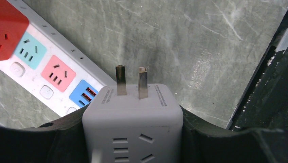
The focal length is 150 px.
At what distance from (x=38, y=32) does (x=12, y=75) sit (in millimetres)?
70

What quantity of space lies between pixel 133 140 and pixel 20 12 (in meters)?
0.178

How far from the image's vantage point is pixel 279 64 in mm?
169

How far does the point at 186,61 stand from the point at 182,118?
4.33 inches

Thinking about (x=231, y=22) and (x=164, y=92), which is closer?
(x=164, y=92)

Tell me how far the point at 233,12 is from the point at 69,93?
210mm

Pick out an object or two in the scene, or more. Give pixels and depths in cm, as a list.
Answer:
- white cube plug (132, 126): 8.1 cm
- white power strip (51, 76): 17.4 cm

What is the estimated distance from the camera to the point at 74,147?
7.6 centimetres

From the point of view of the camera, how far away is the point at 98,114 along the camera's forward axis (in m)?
0.083

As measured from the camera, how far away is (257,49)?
0.168m

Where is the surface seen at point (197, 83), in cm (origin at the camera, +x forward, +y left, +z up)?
(18.8, -6.9, -0.1)

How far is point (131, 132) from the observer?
3.24 inches

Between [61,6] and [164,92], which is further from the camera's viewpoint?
[61,6]

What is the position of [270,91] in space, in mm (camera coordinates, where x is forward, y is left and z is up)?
(179, -157, -10)

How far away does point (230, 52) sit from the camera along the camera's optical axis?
0.172 metres

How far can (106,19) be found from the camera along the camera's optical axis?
17.5 centimetres

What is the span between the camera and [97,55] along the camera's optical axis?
191mm

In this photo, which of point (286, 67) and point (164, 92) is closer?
point (164, 92)
